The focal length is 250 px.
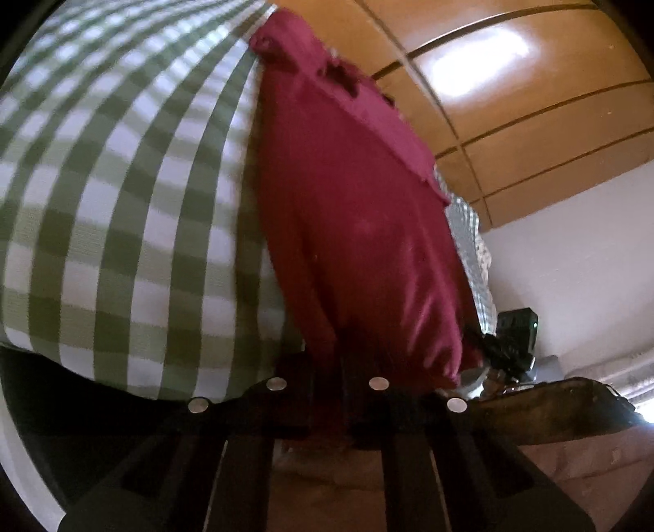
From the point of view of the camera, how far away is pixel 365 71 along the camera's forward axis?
459 millimetres

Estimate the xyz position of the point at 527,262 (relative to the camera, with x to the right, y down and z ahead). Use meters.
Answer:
(1.070, -0.069, 1.035)

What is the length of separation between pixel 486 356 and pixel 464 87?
2.210ft

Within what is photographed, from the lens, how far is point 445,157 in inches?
29.17

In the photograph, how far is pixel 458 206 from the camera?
873 mm

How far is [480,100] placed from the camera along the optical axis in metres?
0.498

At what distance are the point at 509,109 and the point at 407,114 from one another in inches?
13.92

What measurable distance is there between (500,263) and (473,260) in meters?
0.489

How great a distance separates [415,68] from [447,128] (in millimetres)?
245

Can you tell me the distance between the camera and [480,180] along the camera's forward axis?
0.829m

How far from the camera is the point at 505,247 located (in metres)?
1.120

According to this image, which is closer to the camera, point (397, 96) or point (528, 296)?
point (397, 96)

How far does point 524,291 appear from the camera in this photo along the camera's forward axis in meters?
1.042

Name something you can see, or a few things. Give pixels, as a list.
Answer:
- checked cloth [123,205]
- red garment [360,229]

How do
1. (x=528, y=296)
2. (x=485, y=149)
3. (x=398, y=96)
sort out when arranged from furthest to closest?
(x=528, y=296) → (x=485, y=149) → (x=398, y=96)

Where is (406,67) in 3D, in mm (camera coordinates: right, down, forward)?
(196, -511, 441)

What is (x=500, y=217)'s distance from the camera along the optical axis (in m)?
1.057
